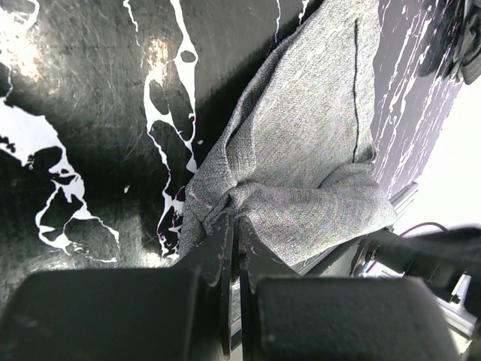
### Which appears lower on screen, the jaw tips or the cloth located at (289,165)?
In the image, the jaw tips appear lower than the cloth located at (289,165).

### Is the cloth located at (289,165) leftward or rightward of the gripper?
To line up with the cloth located at (289,165), the gripper must shift right.

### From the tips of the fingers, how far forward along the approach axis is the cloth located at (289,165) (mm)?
For the fingertips to be even with the cloth located at (289,165), the arm must advance 57 mm.

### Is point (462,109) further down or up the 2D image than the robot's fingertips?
In the 2D image, point (462,109) appears further up.

